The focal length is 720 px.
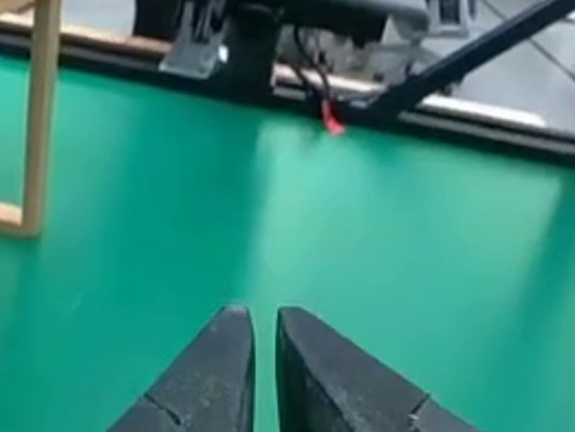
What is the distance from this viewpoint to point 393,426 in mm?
70

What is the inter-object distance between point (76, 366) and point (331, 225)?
0.763ft

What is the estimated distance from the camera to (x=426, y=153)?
67.6 centimetres

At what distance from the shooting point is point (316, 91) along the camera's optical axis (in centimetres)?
71.4

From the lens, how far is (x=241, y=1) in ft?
2.14

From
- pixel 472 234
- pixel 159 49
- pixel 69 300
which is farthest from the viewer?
pixel 159 49

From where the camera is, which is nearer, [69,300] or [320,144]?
[69,300]

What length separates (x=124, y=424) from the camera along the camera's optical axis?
0.07 meters

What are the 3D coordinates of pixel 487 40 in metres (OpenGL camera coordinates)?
(0.180, 0.160, -0.676)

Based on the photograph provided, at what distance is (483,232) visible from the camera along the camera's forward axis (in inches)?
21.63

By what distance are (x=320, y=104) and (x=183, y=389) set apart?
64.4 centimetres

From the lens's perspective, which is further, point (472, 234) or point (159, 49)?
point (159, 49)

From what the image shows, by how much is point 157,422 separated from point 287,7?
25.06 inches

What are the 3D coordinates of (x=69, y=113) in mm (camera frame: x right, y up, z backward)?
(-185, 87, -584)

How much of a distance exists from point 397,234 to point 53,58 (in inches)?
10.60

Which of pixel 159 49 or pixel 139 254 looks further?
pixel 159 49

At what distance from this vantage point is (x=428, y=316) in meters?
0.43

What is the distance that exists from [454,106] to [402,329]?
0.44 meters

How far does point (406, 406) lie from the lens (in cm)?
7.5

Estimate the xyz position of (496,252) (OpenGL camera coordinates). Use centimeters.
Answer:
(14.6, -2.6, -52.8)

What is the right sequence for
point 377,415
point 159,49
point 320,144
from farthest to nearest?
1. point 159,49
2. point 320,144
3. point 377,415

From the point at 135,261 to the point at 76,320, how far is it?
67mm

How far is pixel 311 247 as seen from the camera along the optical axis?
47.1 cm
